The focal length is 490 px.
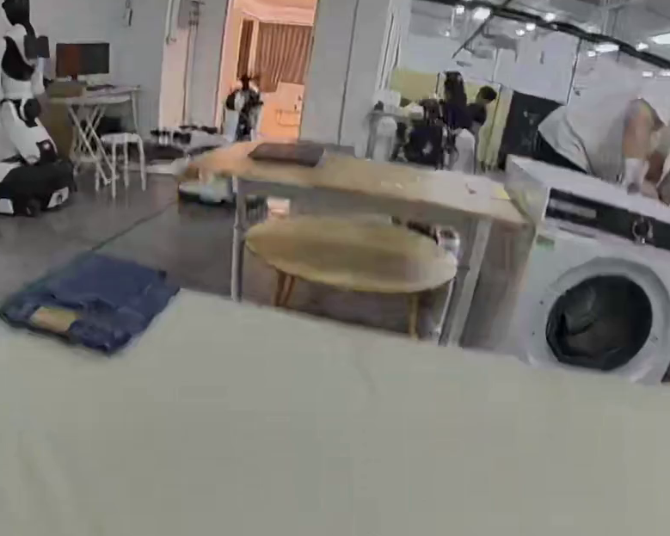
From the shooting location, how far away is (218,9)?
551.7 centimetres

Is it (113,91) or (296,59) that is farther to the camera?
(296,59)

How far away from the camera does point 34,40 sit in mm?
2699

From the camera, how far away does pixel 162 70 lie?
5187 mm

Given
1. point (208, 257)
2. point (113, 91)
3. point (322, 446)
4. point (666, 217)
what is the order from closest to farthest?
point (322, 446) → point (666, 217) → point (208, 257) → point (113, 91)

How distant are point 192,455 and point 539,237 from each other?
41.06 inches

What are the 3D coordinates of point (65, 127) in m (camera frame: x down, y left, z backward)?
(-1.297, 2.332, -3.822)

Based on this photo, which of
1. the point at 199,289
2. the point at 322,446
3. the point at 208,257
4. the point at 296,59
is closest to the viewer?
the point at 322,446

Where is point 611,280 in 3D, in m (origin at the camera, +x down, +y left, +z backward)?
(0.012, -0.778, -1.247)

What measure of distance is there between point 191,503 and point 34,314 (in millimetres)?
451

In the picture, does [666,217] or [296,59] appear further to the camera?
[296,59]

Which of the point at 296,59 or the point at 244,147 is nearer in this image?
the point at 244,147

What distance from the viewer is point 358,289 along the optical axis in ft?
4.690

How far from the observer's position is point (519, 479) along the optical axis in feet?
1.790

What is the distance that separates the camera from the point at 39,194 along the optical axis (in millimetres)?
2890

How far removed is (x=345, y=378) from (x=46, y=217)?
3069 mm

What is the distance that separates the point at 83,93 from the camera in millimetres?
4095

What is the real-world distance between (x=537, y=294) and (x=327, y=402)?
86.4cm

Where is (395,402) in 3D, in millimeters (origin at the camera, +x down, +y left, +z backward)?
(190, -86, -675)

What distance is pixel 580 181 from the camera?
1434mm

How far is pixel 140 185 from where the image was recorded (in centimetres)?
396.5

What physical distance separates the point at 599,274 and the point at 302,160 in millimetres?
916

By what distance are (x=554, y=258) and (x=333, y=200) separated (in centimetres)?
62.2
